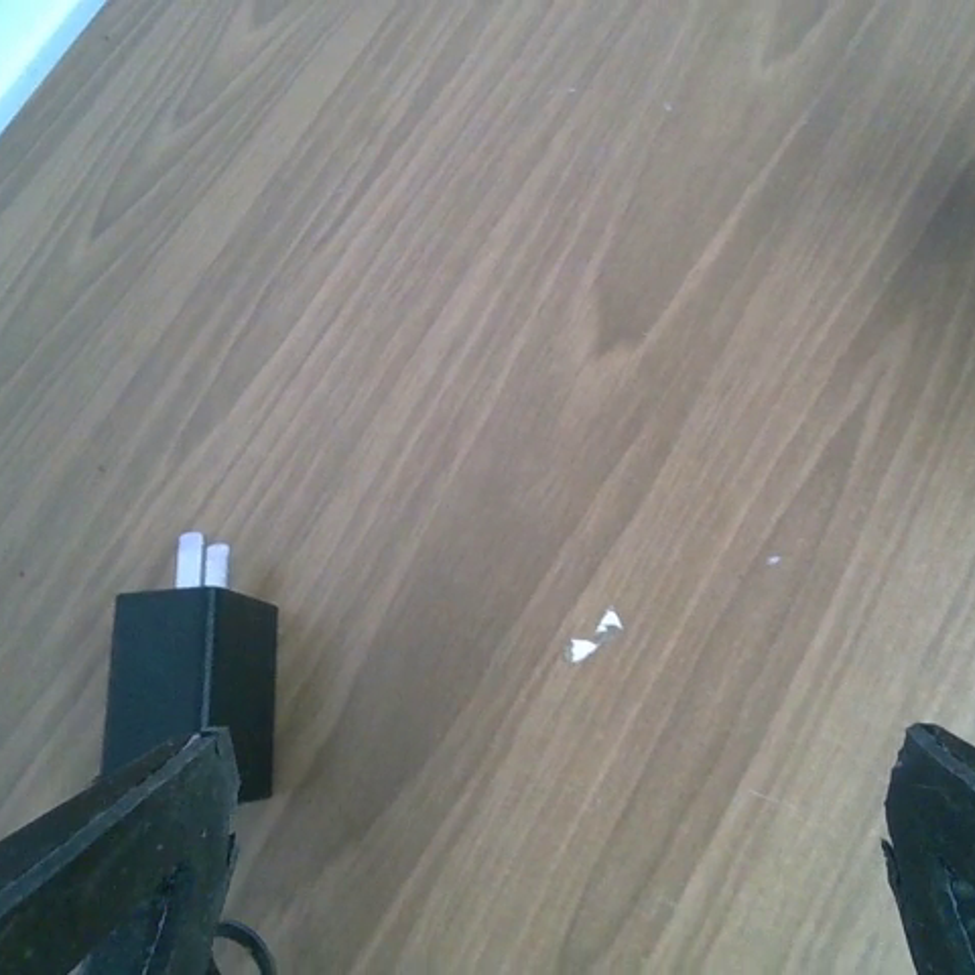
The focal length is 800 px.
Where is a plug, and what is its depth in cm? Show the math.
Position in the image: (191, 669)
Edges: (111, 660), (275, 670)
Apparent span = sqrt((275 - 111)^2 + (670 - 660)^2) = 164 px
Actual span ≈ 3.8 cm
Distance from the camera = focal length * actual span / apparent span = 800 * 3.8 / 164 = 18.5 cm
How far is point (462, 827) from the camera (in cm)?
19.1
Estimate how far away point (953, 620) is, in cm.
19.1
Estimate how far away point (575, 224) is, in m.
0.235
